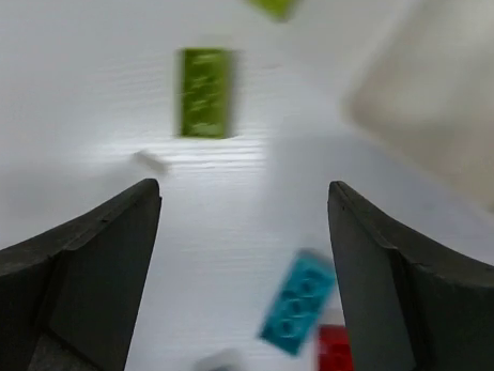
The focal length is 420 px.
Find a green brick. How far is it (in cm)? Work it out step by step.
Pixel: (204, 82)
Opposite edges: (204, 137), (206, 48)
Size in the image = sqrt((206 - 204)^2 + (137 - 48)^2) = 89 px
True size: about 6.2 cm
Depth = focal length * true size / size in the image = 420 * 6.2 / 89 = 29.3 cm
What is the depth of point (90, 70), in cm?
32.4
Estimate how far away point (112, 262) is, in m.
0.10
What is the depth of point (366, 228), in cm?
9.9
